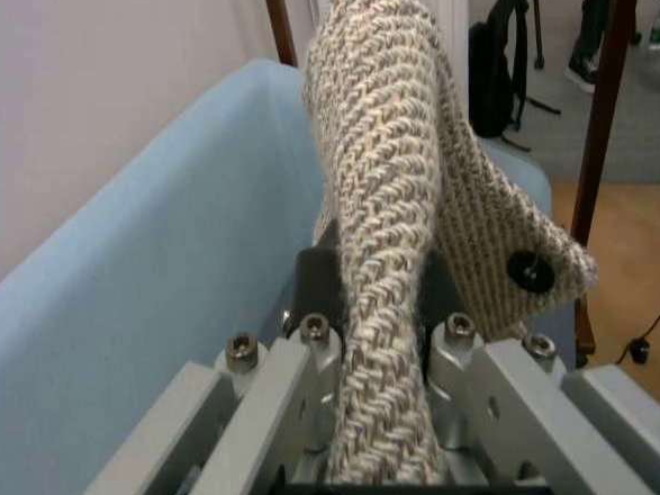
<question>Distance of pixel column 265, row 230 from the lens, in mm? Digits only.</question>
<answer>918</answer>
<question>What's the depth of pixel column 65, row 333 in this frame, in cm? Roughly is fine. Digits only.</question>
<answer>54</answer>
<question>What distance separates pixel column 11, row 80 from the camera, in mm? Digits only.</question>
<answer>573</answer>
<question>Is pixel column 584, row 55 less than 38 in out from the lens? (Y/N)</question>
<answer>N.</answer>
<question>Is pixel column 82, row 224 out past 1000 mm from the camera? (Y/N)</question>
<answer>N.</answer>
